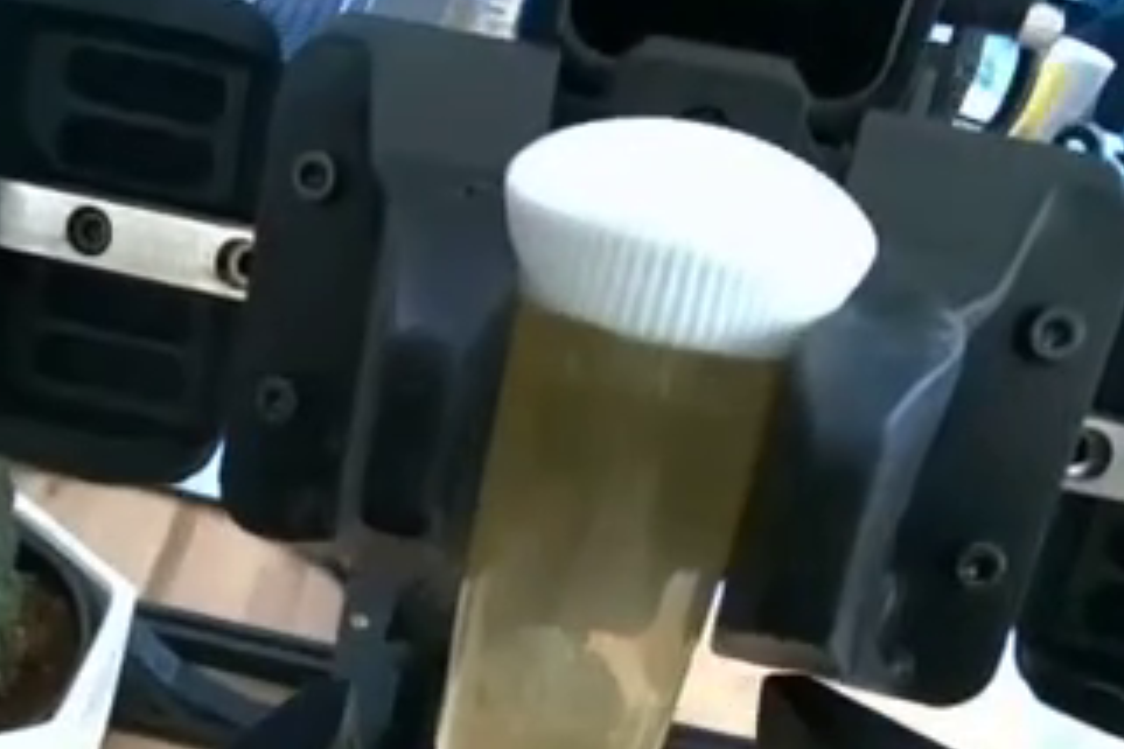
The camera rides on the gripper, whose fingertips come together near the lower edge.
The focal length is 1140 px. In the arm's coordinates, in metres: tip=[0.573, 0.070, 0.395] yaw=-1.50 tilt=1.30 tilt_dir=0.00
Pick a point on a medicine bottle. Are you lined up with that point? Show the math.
Medicine bottle: at (621, 491)
Going straight down, the gripper lands at: (578, 719)
Error right in the image ≈ -0.005 m (measured parallel to the ground, though from here the point appears right of the landing spot)
Error up in the image ≈ 0.000 m
Image right, in the arm's axes = (cos(yaw), sin(yaw)) = (cos(-1.50), sin(-1.50)) = (0.071, -0.997)
Image up, in the arm's axes = (-sin(yaw), cos(yaw)) = (0.997, 0.071)
Move = error right × image right + error up × image up = -0.005 × (0.071, -0.997) + 0.000 × (0.997, 0.071) = (0.000, 0.005) m
New position = tip + move = (0.573, 0.070) + (0.000, 0.005) = (0.573, 0.075) m
Distance to move = √(0.000² + 0.005²) = 0.005 m
Lined up (within 0.02 m)? 0.005 < 0.02, so yes
